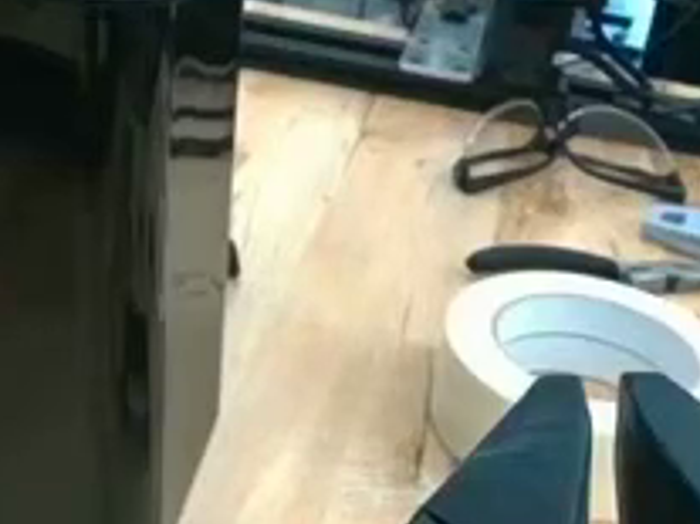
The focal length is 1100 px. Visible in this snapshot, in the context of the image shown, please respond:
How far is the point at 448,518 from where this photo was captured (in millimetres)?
74

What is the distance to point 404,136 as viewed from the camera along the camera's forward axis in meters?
0.69

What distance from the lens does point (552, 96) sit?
73.4cm

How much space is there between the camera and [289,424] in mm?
402

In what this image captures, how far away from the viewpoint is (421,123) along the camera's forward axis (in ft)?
2.32

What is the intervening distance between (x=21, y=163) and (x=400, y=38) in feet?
2.19

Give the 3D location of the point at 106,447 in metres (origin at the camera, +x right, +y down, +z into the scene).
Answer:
(-0.046, 0.036, 0.221)

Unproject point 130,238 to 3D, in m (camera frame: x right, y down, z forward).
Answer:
(-0.037, -0.004, 0.198)

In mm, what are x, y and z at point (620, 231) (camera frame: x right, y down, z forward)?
(152, -17, 600)

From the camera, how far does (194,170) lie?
0.703 feet

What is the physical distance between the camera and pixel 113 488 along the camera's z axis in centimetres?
22.7

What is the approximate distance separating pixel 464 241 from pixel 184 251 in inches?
13.82

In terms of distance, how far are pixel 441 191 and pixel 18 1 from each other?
45.2 cm

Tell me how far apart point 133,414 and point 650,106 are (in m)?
0.61

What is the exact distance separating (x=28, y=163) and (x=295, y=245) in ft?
1.13

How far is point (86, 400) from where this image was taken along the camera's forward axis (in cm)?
21.5

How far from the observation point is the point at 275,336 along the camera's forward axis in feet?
1.49
